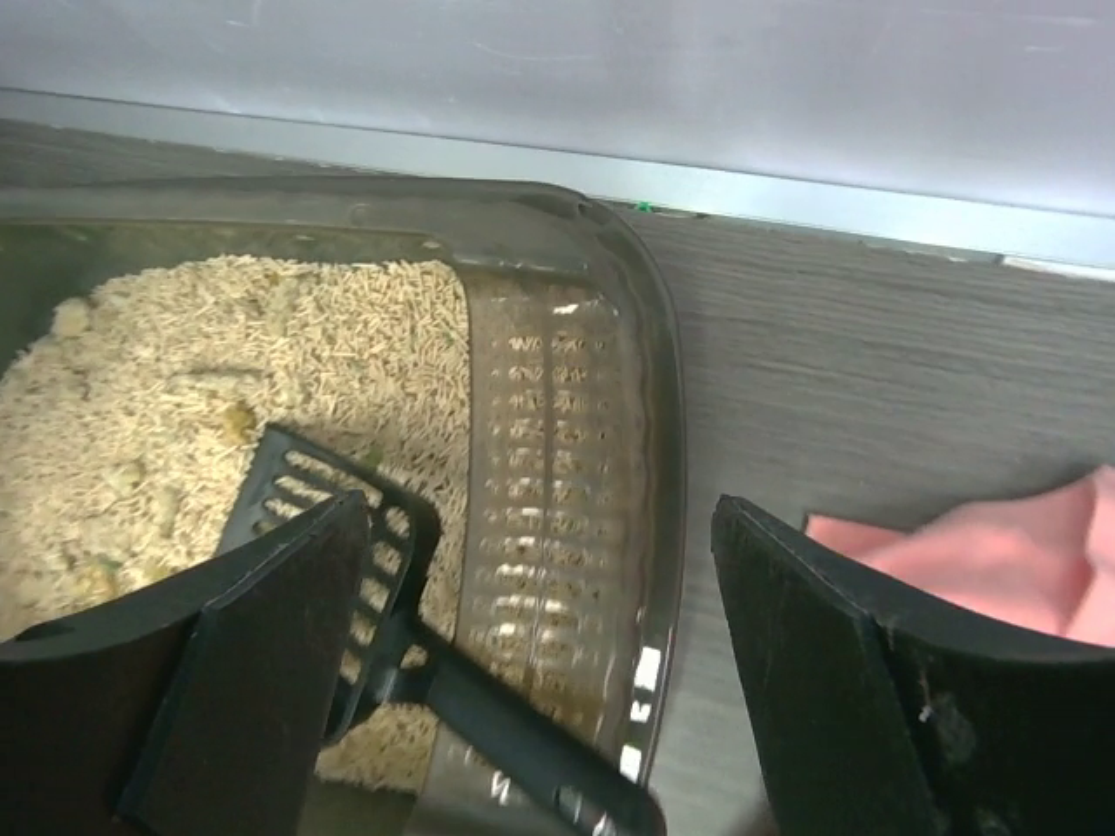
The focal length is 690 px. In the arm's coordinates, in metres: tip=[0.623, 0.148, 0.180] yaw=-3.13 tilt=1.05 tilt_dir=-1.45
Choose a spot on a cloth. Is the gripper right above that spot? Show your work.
Cloth: at (1020, 561)
Going straight down, the gripper lands at: (585, 519)
Error right in the picture ~ 0.139 m
Error up in the picture ~ -0.015 m
Picture right, in the arm's axes = (cos(yaw), sin(yaw)) = (cos(-3.13), sin(-3.13)) = (-1.000, -0.012)
Picture up, in the arm's axes = (-sin(yaw), cos(yaw)) = (0.012, -1.000)
Move = error right * picture right + error up * picture up = 0.139 * (-1.000, -0.012) + (-0.015) * (0.012, -1.000) = (-0.139, 0.013) m
Target = tip + move = (0.623, 0.148) + (-0.139, 0.013) = (0.484, 0.161) m
Distance to move = sqrt((-0.139)**2 + 0.013**2) = 0.140 m
Lined up (within 0.02 m)? 0.140 >= 0.02, so no
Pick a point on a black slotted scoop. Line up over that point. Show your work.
Black slotted scoop: at (560, 770)
Going straight down, the gripper lands at: (585, 519)
Error right in the picture ~ -0.005 m
Error up in the picture ~ -0.070 m
Picture right, in the arm's axes = (cos(yaw), sin(yaw)) = (cos(-3.13), sin(-3.13)) = (-1.000, -0.012)
Picture up, in the arm's axes = (-sin(yaw), cos(yaw)) = (0.012, -1.000)
Move = error right * picture right + error up * picture up = -0.005 * (-1.000, -0.012) + (-0.070) * (0.012, -1.000) = (0.004, 0.070) m
Target = tip + move = (0.623, 0.148) + (0.004, 0.070) = (0.627, 0.218) m
Distance to move = sqrt(0.004**2 + 0.070**2) = 0.070 m
Lined up already (within 0.02 m)? 0.070 >= 0.02, so no
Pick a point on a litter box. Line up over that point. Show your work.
Litter box: at (554, 270)
Going straight down, the gripper lands at: (585, 519)
Error right in the picture ~ -0.008 m
Error up in the picture ~ 0.080 m
Picture right, in the arm's axes = (cos(yaw), sin(yaw)) = (cos(-3.13), sin(-3.13)) = (-1.000, -0.012)
Picture up, in the arm's axes = (-sin(yaw), cos(yaw)) = (0.012, -1.000)
Move = error right * picture right + error up * picture up = -0.008 * (-1.000, -0.012) + 0.080 * (0.012, -1.000) = (0.009, -0.080) m
Target = tip + move = (0.623, 0.148) + (0.009, -0.080) = (0.632, 0.068) m
Distance to move = sqrt(0.009**2 + (-0.080)**2) = 0.081 m
Lined up already (within 0.02 m)? 0.081 >= 0.02, so no
